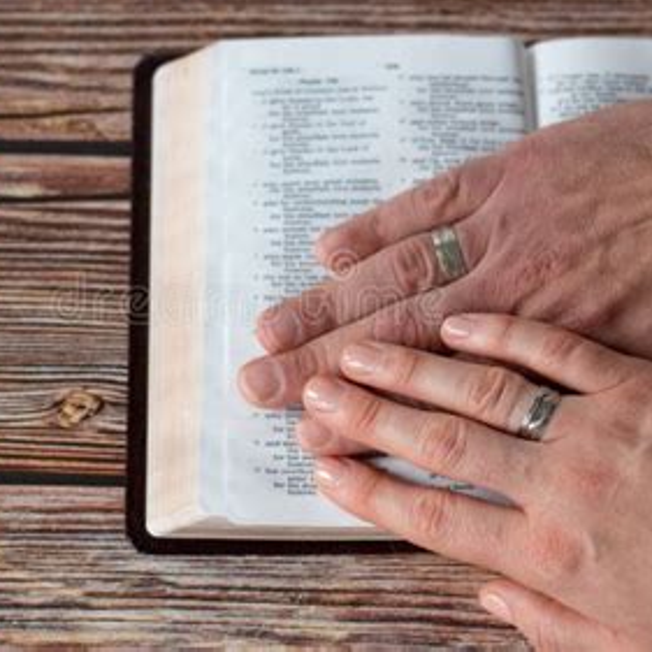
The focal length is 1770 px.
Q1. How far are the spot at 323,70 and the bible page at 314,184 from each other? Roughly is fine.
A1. approximately 0.05m

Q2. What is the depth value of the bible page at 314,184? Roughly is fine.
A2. approximately 0.63m

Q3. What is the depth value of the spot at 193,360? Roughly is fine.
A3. approximately 0.60m

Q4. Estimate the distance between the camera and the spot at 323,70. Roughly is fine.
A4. approximately 0.65m

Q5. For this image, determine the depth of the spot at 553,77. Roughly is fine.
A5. approximately 0.65m

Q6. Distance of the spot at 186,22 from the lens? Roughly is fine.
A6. approximately 0.68m

